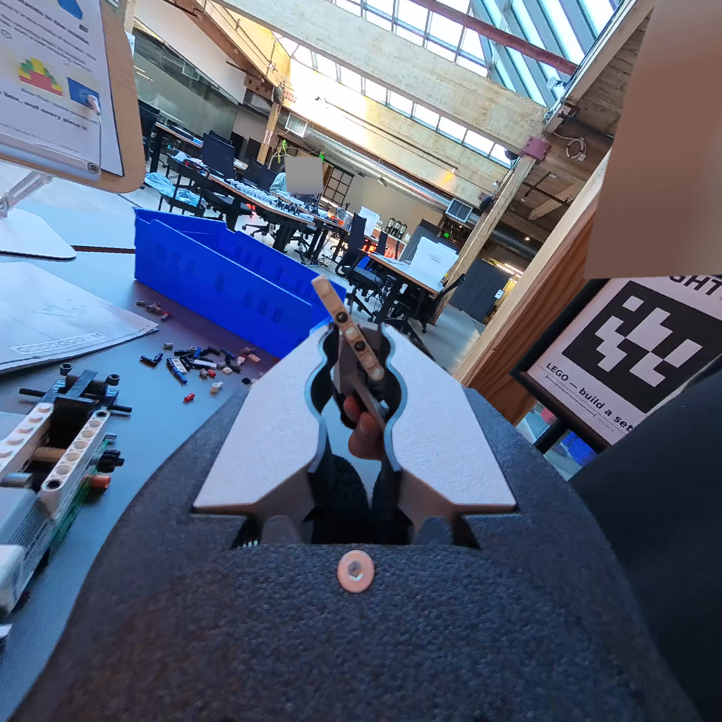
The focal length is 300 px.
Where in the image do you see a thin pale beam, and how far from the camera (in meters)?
(332, 301), 0.137 meters

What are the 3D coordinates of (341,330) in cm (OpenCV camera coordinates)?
(-0.9, -1.4, 14.2)

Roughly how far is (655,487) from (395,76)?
18.618 ft

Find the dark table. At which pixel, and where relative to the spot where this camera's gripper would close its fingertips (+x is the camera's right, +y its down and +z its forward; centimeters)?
(164, 422), offset (-17.6, 6.9, 11.9)

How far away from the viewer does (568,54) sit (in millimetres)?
3680

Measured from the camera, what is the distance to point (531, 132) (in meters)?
4.09

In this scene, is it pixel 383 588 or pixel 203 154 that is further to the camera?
pixel 203 154

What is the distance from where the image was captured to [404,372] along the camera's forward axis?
0.10 metres

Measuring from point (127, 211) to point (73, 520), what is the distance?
12.174 ft

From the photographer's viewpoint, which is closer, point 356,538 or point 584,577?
point 584,577

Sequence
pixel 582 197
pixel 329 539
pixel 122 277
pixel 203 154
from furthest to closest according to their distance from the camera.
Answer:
pixel 203 154 > pixel 582 197 > pixel 122 277 > pixel 329 539

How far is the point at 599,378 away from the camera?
1.654ft

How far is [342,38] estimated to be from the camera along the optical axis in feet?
13.82

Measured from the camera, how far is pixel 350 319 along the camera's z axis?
0.14 m

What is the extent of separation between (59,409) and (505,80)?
648.6 cm

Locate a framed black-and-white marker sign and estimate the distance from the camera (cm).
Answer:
[633, 351], 47.2 cm

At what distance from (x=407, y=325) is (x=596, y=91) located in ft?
10.60

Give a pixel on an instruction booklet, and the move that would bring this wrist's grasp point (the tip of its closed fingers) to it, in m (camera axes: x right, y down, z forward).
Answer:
(58, 320), offset (-0.311, -0.027, 0.159)

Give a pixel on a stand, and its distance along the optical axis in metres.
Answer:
[58,78], 0.349 metres

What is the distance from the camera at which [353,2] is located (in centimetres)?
493.9

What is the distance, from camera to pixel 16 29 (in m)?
0.32

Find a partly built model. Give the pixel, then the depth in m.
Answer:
(58,437), 0.176 m

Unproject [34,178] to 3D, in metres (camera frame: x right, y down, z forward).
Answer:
(-0.414, -0.231, 0.384)
